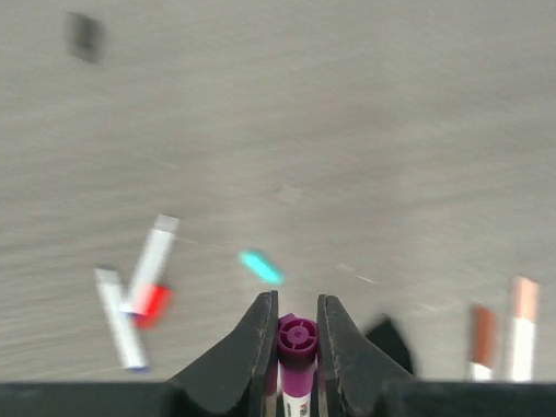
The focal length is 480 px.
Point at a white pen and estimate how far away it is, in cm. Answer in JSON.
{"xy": [126, 338], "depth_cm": 35.3}
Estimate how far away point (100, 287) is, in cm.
36.3
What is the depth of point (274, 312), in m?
0.124
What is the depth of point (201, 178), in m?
0.369
